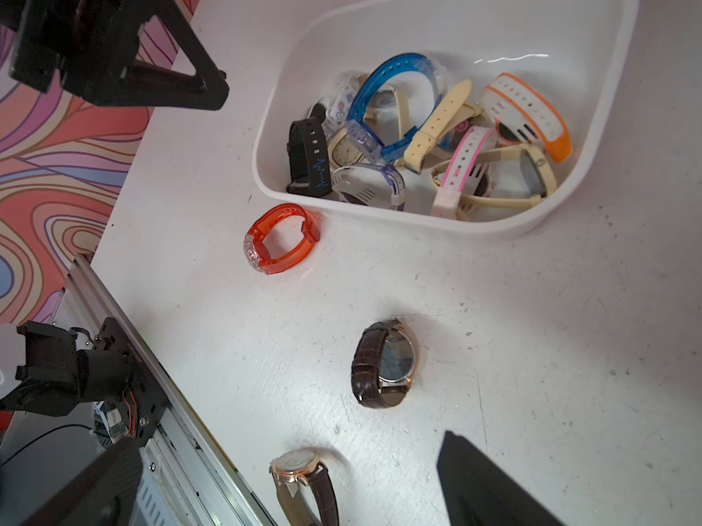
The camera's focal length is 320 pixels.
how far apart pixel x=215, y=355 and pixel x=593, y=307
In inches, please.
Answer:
about 13.2 inches
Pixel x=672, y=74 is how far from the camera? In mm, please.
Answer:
about 244 millimetres
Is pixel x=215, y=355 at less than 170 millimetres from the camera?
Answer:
no
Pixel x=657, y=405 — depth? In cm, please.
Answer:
about 21.0 centimetres
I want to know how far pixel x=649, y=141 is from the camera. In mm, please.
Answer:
about 240 millimetres
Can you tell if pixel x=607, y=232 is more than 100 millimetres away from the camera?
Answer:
yes
